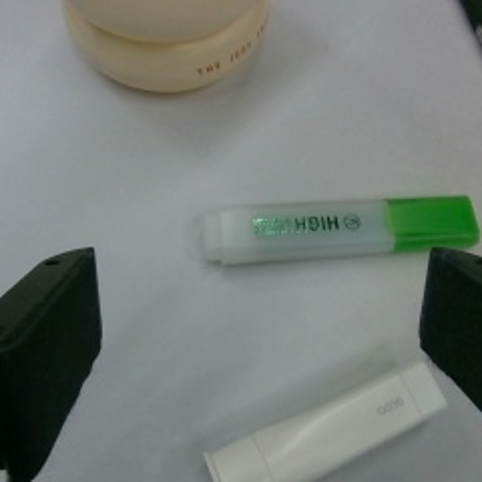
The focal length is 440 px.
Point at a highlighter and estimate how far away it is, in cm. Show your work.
Pixel: (340, 229)
Opposite edges: (201, 238), (473, 218)
Apparent size = sqrt((473 - 201)^2 + (238 - 218)^2) = 273 px
Actual size: about 12.0 cm
Distance from the camera = focal length * actual size / apparent size = 440 * 12.0 / 273 = 19.3 cm
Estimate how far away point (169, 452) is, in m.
0.164
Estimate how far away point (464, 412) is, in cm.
17.4
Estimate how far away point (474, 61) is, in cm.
23.9
